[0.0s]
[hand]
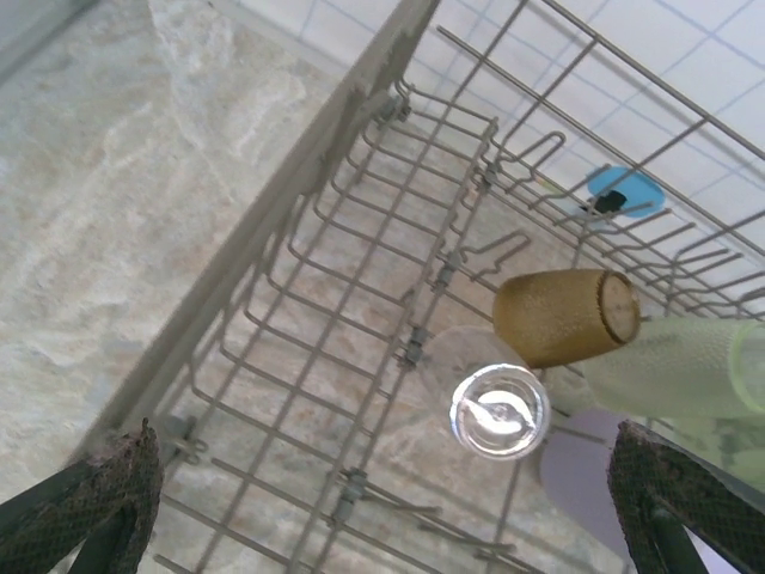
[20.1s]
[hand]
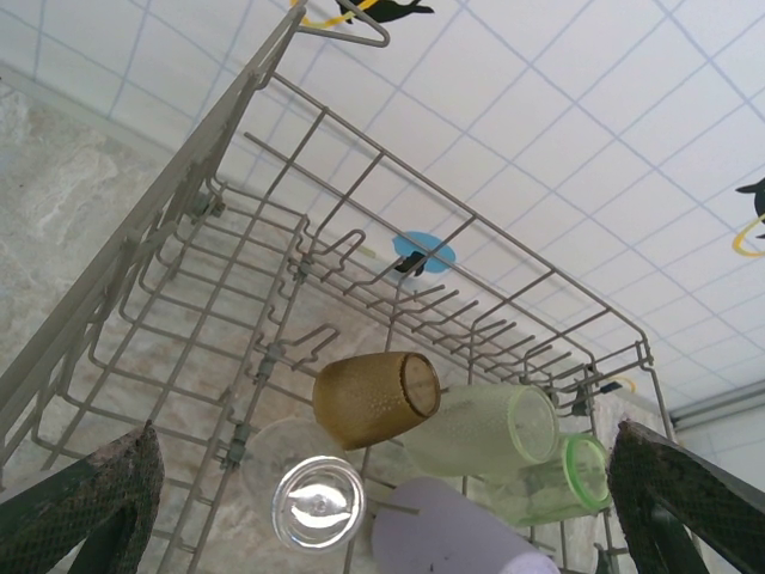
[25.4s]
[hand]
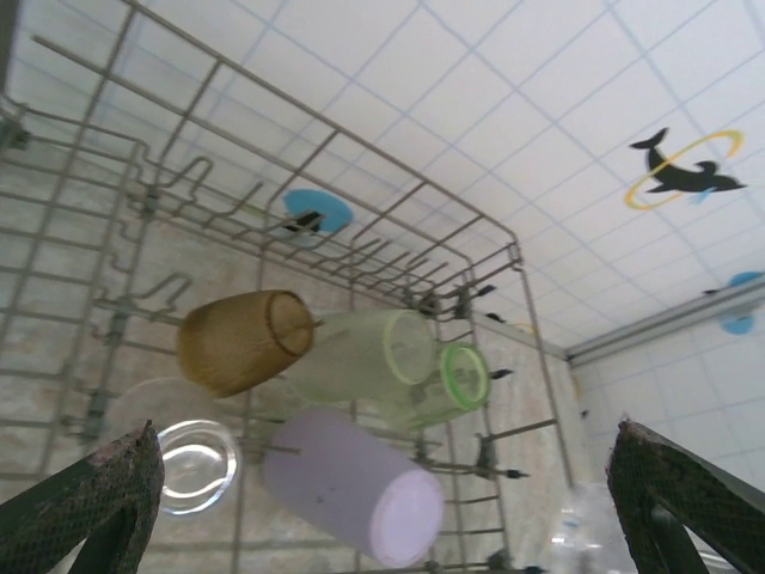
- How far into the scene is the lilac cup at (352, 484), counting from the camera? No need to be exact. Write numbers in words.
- twenty-nine centimetres
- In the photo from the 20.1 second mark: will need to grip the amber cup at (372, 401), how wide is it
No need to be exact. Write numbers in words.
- six centimetres
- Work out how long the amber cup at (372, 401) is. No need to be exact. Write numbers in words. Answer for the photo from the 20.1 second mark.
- ten centimetres
